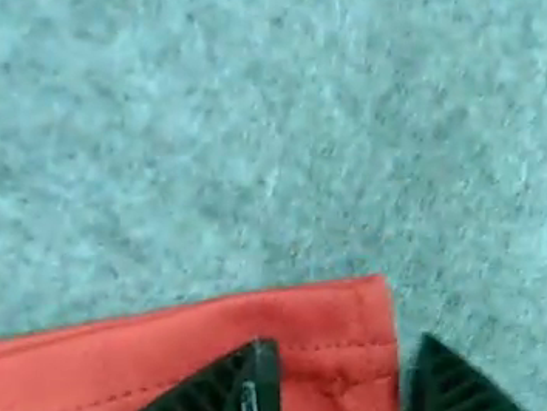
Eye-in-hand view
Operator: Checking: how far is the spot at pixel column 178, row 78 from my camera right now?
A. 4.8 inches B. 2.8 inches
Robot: A
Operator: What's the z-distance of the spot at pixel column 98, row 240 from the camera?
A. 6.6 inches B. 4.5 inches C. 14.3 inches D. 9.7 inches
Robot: B
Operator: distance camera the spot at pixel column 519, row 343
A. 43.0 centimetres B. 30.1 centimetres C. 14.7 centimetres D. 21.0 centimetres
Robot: C
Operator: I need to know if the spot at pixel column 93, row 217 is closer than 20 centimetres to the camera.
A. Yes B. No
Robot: A
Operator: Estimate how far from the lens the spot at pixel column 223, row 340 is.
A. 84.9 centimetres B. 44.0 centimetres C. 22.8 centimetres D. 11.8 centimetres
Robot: D
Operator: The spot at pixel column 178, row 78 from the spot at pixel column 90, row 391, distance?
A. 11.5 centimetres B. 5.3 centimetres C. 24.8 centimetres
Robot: B
